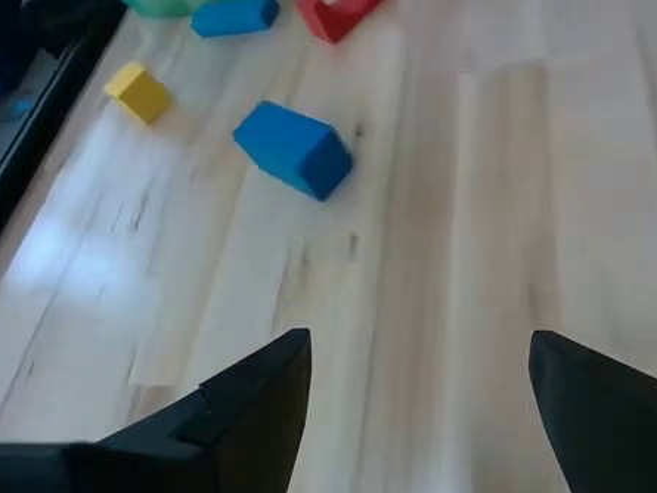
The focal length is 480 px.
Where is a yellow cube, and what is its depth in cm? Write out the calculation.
Pixel: (145, 98)
Edges: (126, 108), (153, 78)
Span in pixels = √((153 − 126)² + (108 − 78)²) = 40 px
Real span ≈ 2.9 cm
Distance = focal length × real span ÷ span in pixels = 480 × 2.9 ÷ 40 = 34.8 cm
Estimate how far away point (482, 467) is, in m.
0.17
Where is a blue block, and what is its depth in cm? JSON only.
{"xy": [293, 145], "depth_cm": 24.3}
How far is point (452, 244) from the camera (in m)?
0.21
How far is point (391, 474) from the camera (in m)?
0.18
